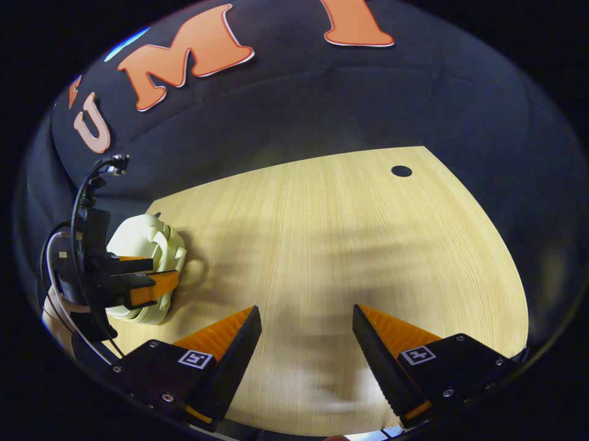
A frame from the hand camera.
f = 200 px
1. how much deeper in the frame is point (257, 143) than point (311, 272)
Use cm.
19.0cm
2. What is the depth value of point (412, 141)? Use cm.
45.6cm
3. What's the depth of point (388, 168) in this frame? Use cm.
44.4cm
4. What's the camera's distance to point (443, 322)? Use cm.
17.9cm
5. Need the closer of point (362, 168) and point (269, 166) to the camera.
Point (362, 168)
6. Next, the distance between point (362, 168) and point (412, 141). Use cm.
20.3cm
7. Measure the straight-line distance from point (311, 272) to point (257, 143). Use cm.
40.9cm
